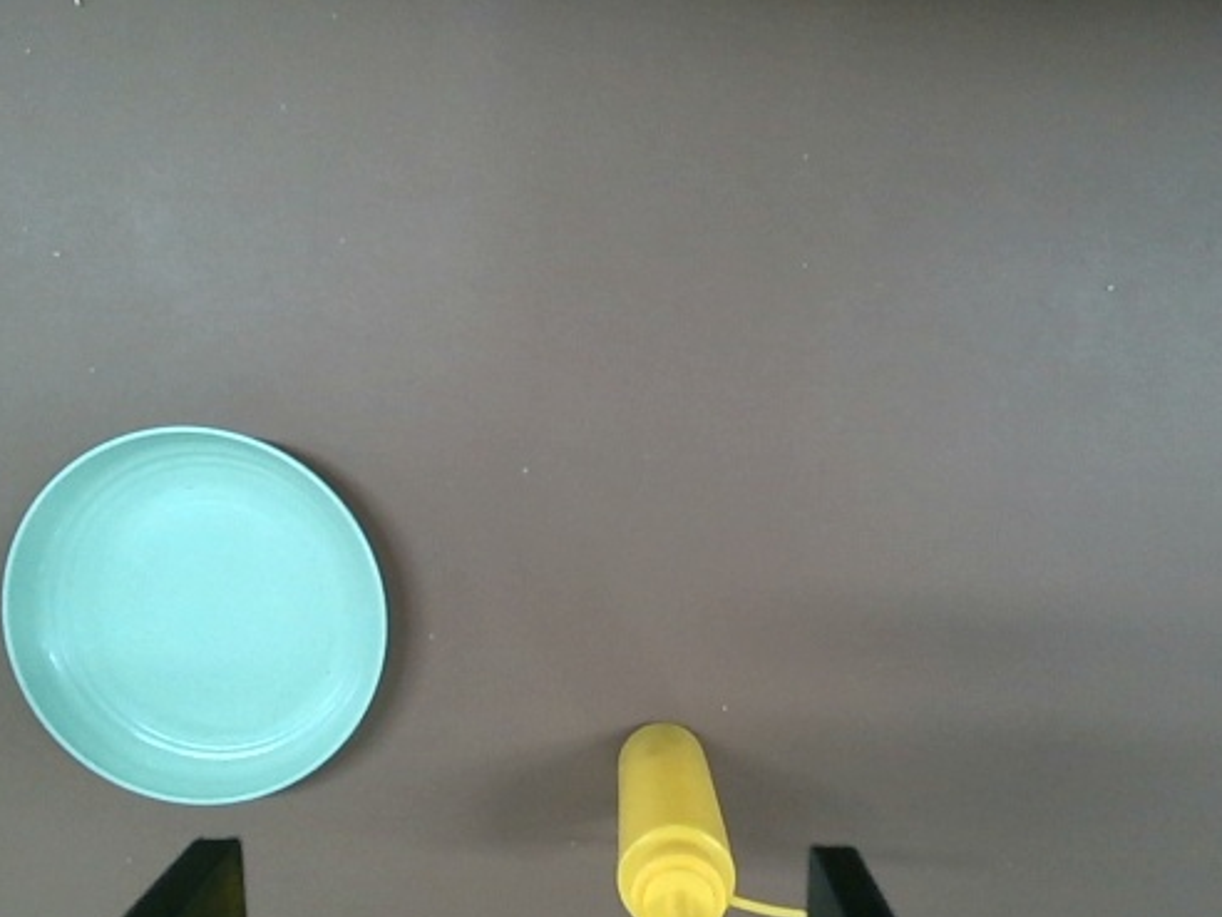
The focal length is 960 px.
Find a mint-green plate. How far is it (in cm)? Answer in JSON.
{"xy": [190, 600], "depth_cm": 50.8}
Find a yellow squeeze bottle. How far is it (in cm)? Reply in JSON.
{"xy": [676, 866], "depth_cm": 37.4}
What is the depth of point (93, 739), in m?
0.505
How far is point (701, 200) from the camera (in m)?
0.488
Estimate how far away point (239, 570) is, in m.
0.505
